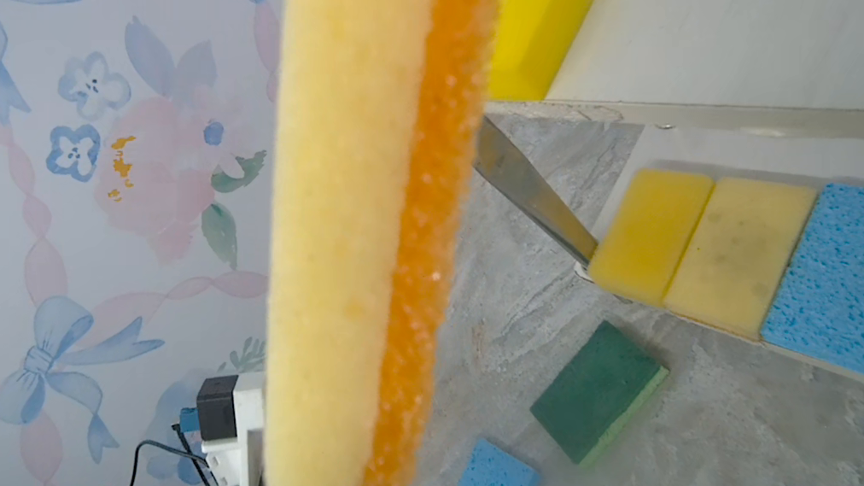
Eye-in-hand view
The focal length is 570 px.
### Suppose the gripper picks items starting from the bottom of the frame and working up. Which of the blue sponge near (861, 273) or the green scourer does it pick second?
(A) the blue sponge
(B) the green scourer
(A) the blue sponge

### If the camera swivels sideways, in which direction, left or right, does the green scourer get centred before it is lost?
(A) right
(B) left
(A) right

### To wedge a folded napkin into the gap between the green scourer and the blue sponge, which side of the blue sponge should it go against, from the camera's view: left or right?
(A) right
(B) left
(B) left

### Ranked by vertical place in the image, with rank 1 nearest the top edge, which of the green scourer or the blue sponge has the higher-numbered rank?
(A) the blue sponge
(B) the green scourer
(B) the green scourer

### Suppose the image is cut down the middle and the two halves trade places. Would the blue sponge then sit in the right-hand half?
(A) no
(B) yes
(A) no

